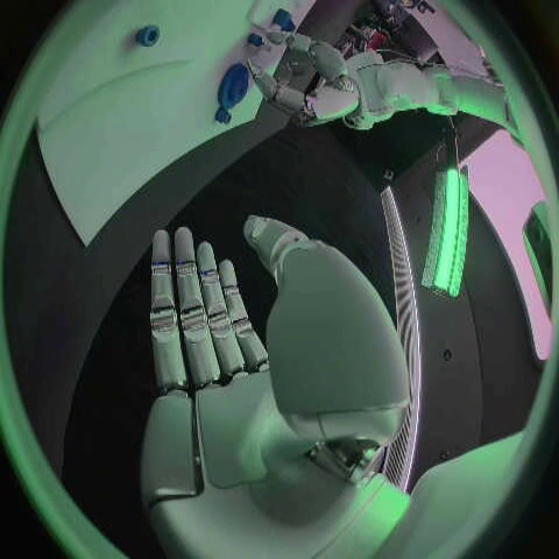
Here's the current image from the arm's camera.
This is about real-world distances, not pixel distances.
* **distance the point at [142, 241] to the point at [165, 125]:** 16 centimeters.
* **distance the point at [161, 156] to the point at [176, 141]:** 3 centimeters.
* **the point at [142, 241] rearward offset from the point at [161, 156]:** 6 centimeters.
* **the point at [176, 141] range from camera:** 15 centimeters.
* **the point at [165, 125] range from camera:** 12 centimeters.
